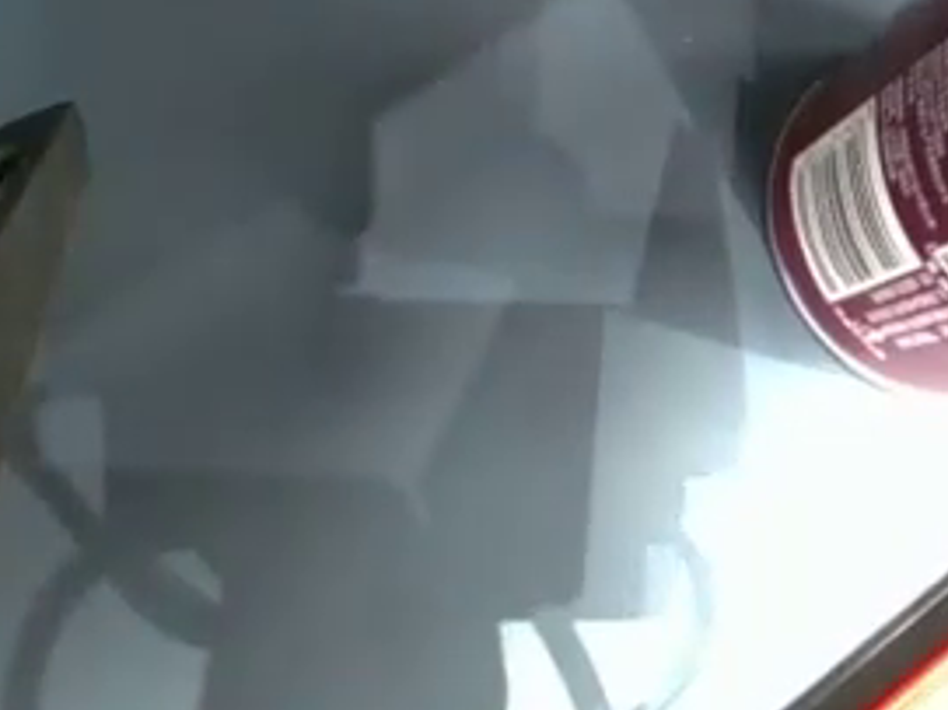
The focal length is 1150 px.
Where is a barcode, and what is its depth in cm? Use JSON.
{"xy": [851, 229], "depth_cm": 17.0}
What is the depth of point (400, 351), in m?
0.199
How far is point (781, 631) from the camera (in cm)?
19.1
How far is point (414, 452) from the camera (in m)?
0.195
